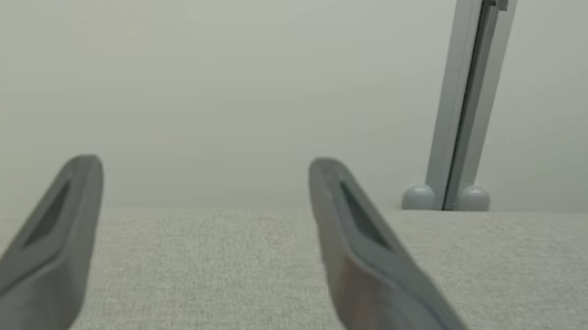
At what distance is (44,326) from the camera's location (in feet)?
0.25

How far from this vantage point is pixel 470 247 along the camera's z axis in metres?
0.38

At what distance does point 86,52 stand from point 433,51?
0.41 m

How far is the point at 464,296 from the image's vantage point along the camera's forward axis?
328mm

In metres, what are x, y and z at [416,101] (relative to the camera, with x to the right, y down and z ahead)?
(0.149, -0.077, 0.685)

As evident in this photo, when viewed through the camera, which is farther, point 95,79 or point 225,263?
point 95,79

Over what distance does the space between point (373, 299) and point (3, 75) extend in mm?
671

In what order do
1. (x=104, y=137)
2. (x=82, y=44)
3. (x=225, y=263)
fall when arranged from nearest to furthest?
(x=225, y=263)
(x=82, y=44)
(x=104, y=137)

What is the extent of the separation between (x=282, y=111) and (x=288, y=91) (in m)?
0.03

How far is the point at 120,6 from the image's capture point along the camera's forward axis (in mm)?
603

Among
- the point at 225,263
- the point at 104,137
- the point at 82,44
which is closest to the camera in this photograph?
the point at 225,263

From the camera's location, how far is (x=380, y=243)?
0.09 m

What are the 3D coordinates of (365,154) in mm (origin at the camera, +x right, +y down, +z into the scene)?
(90, -12, 709)

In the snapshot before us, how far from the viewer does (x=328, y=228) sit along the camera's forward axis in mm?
92

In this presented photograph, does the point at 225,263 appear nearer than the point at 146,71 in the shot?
Yes

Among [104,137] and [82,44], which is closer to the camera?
[82,44]

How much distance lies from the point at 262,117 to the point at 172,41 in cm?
14.6

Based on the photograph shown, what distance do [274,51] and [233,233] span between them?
12.57 inches

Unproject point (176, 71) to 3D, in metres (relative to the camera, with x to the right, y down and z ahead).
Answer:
(-0.142, -0.112, 0.641)

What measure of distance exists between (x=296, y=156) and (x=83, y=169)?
0.61m

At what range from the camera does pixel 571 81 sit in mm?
689

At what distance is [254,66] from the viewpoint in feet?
2.12

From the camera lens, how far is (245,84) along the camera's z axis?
65.6 centimetres
